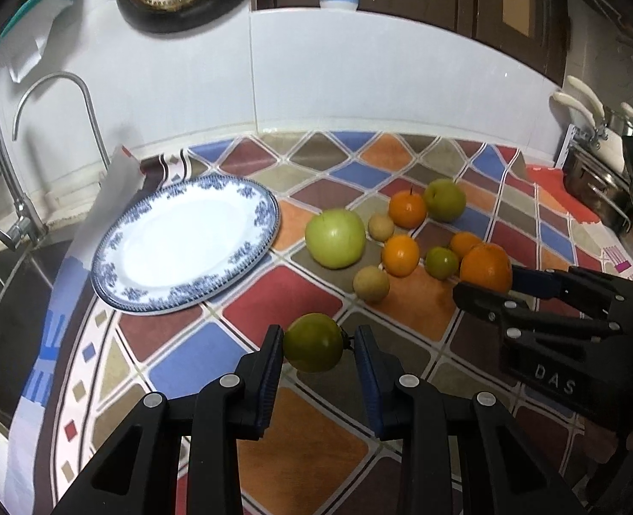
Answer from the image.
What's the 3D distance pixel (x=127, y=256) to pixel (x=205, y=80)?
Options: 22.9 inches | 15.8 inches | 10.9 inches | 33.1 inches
10.9 inches

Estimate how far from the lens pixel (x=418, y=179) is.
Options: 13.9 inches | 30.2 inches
13.9 inches

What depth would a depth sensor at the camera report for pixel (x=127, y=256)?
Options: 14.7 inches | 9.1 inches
9.1 inches

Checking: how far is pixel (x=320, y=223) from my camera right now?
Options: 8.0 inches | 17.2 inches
8.0 inches

